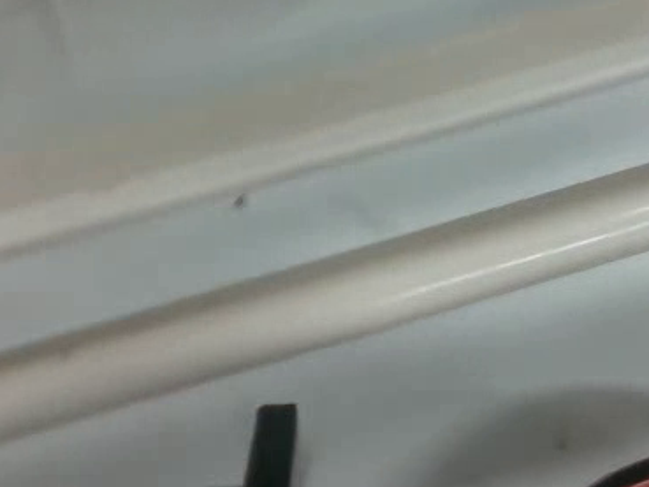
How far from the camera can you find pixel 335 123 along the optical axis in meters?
0.23

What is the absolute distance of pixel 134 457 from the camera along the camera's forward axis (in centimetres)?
35.6

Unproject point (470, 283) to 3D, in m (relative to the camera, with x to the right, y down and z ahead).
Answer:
(0.034, 0.010, 0.248)

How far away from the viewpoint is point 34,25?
41.9 centimetres

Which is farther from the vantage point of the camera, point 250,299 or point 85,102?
point 85,102

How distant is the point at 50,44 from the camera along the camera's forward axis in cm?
41.6

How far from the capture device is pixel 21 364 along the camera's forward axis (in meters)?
0.25

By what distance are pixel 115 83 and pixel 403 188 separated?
117 mm

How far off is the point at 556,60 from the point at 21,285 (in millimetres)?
220

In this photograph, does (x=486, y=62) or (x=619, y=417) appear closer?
(x=486, y=62)

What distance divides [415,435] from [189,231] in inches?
4.32

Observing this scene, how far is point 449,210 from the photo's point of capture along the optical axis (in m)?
0.39

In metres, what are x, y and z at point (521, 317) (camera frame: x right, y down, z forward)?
(0.069, 0.026, 0.368)

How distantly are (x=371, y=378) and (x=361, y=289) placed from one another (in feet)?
0.39

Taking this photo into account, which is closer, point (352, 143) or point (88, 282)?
point (352, 143)

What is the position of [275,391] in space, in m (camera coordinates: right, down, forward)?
(-0.017, 0.050, 0.362)

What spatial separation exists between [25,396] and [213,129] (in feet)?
0.24

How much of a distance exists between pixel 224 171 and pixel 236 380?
148 mm

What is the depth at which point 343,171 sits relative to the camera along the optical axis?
1.291 ft

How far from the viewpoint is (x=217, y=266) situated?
380mm

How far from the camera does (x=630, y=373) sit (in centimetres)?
35.9
